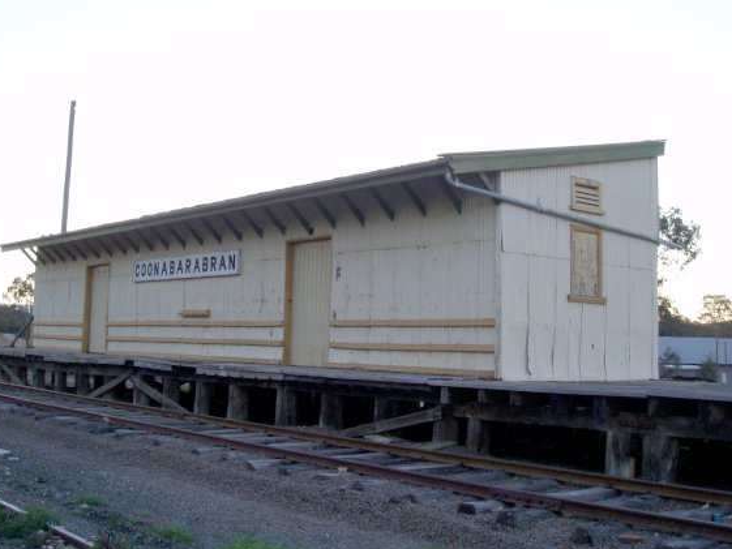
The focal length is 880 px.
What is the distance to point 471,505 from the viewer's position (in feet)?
24.9

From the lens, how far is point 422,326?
44.1ft

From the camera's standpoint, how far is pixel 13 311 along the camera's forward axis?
7386 centimetres

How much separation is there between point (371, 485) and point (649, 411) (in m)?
3.24

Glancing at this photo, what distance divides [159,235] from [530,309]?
10.3m

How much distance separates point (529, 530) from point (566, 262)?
7057 mm

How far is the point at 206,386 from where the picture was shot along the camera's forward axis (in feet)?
55.3

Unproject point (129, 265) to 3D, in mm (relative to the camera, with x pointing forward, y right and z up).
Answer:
(21502, -5816, 225)

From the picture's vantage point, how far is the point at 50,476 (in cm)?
927

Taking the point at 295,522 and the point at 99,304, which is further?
the point at 99,304

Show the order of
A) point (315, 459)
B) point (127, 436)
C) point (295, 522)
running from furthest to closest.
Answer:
point (127, 436)
point (315, 459)
point (295, 522)

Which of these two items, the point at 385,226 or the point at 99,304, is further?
the point at 99,304

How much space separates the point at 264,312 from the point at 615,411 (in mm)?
8375

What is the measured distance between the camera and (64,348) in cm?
2432

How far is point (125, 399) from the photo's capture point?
21.8m

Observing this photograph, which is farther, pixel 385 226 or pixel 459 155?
pixel 385 226

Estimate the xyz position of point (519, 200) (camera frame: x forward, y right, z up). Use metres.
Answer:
(12.75, 2.24, 1.08)

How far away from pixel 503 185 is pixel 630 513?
6.26 m

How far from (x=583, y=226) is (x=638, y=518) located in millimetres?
7450

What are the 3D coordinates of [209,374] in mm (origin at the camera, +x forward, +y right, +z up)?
(16094, -2873, -1842)

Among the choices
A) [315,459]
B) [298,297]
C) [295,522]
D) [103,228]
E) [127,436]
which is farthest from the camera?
[103,228]

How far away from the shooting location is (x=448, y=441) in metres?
12.1

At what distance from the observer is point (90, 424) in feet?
44.2
